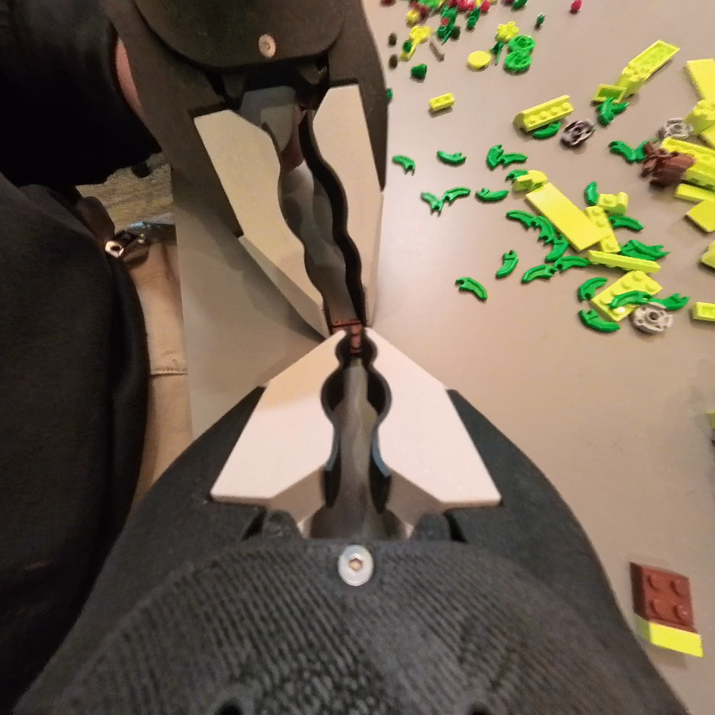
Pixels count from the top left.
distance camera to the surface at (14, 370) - 12.8 centimetres
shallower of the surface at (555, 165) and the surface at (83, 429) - The surface at (83, 429)
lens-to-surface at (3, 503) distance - 11.6 centimetres
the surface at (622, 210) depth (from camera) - 17.1 centimetres
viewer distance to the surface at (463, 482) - 6.7 centimetres
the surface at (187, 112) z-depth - 10.6 centimetres
